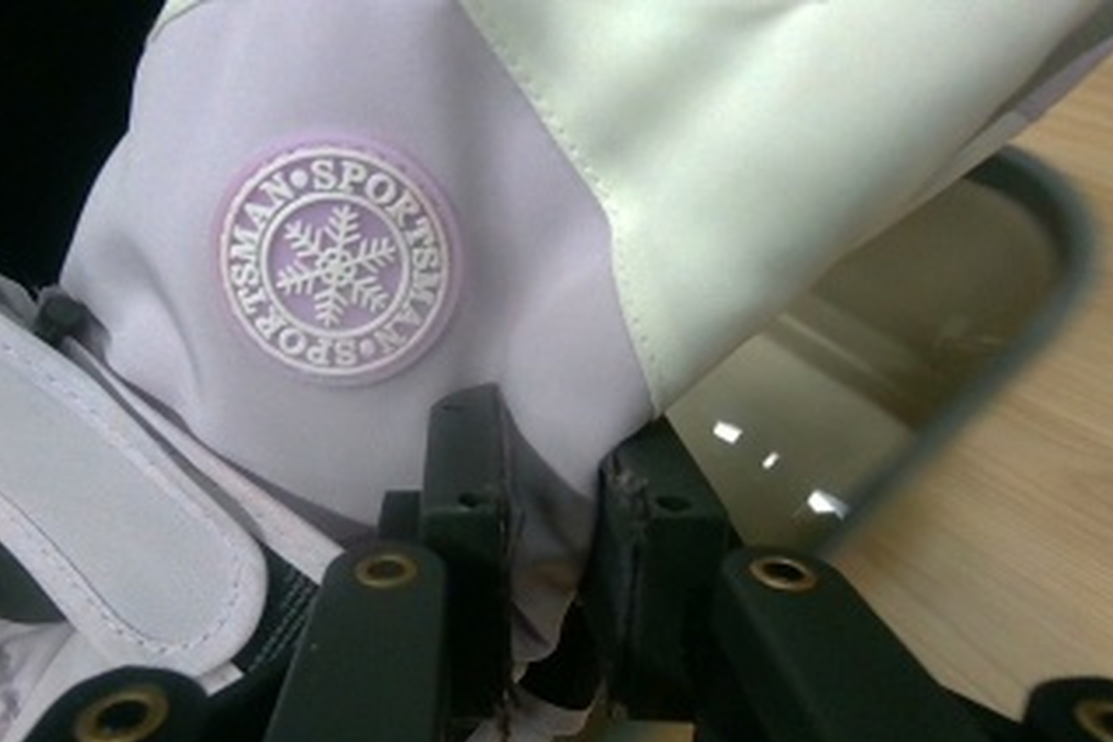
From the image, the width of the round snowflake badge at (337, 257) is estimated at 28 millimeters.
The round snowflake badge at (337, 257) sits 90 millimeters from the camera.
